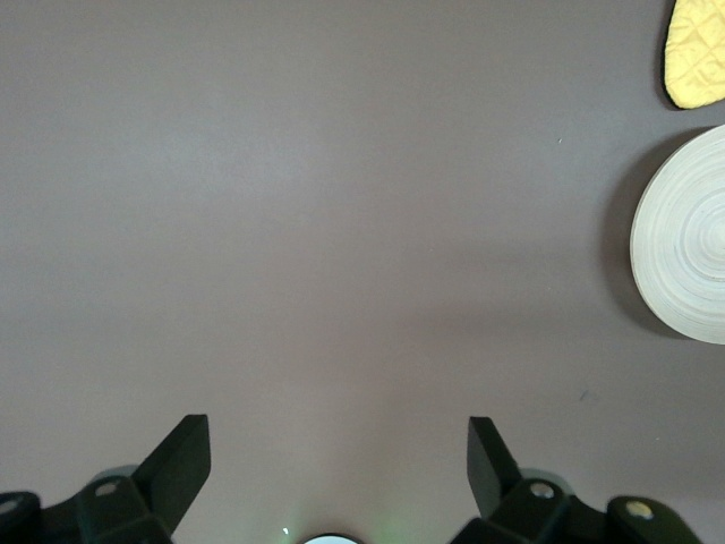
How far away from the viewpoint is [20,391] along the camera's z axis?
0.674 metres

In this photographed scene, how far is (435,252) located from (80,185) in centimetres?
51.2

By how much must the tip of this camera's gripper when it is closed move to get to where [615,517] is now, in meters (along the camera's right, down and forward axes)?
(0.065, -0.010, -0.070)

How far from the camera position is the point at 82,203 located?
62.3cm

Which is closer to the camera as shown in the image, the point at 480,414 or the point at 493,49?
the point at 493,49

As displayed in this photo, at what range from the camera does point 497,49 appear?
1.894 feet

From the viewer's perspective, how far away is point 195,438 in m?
0.138

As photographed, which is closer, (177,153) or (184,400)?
(177,153)

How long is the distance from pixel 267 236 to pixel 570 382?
497mm

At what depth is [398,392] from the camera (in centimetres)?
66.3

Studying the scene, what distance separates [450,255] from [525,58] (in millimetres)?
279

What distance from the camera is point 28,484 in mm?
701

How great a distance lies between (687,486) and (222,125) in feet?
2.903

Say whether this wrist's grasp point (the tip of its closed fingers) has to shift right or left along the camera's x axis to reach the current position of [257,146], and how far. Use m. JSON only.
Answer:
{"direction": "left", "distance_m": 0.139}

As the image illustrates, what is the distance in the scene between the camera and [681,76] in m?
0.565

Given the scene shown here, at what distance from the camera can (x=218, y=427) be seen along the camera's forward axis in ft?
2.228

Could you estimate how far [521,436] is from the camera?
2.207 ft

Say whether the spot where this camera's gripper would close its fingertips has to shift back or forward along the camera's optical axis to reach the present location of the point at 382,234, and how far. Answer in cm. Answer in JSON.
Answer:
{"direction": "forward", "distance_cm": 45.6}

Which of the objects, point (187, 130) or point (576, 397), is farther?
point (576, 397)

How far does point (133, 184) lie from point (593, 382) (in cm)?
73.1

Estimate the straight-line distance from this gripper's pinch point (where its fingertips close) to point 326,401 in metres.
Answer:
0.522

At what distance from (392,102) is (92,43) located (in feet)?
1.351

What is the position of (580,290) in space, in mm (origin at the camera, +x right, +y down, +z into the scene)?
(310, 20, 633)

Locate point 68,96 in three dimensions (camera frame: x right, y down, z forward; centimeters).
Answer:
(-40.9, -24.7, 59.8)

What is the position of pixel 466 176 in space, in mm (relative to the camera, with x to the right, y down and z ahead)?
(138, -139, 606)
